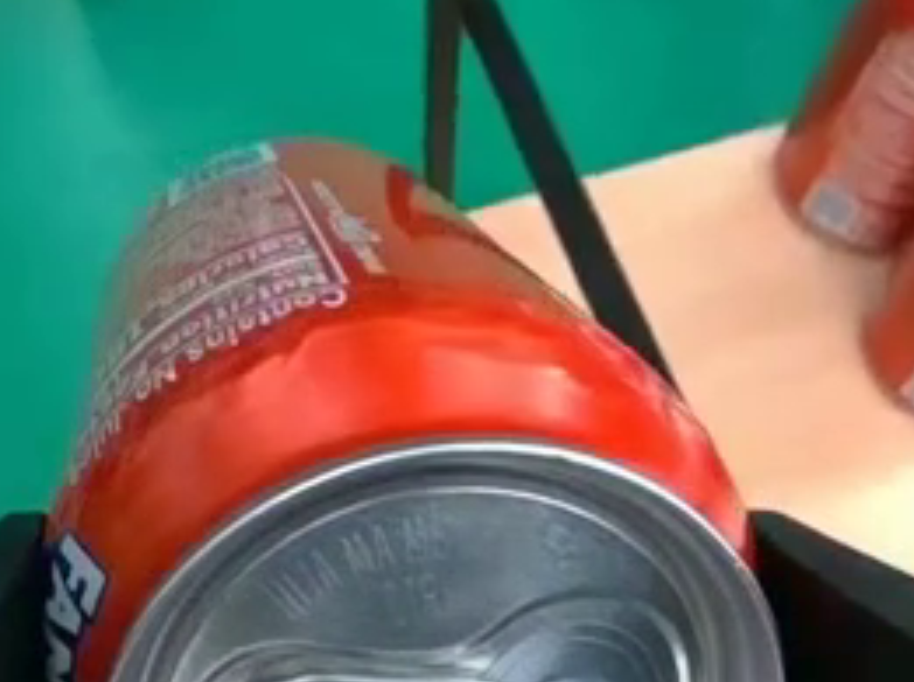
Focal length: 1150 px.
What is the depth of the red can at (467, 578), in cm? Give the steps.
Real size: about 5.5 cm
Edges: (50, 578), (754, 578)
Apparent size = 754 - 50 = 704 px
Distance from the camera = focal length * real size / apparent size = 1150 * 5.5 / 704 = 9.0 cm
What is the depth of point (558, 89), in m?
0.494
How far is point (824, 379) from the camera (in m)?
0.386
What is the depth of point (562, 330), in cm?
9.3
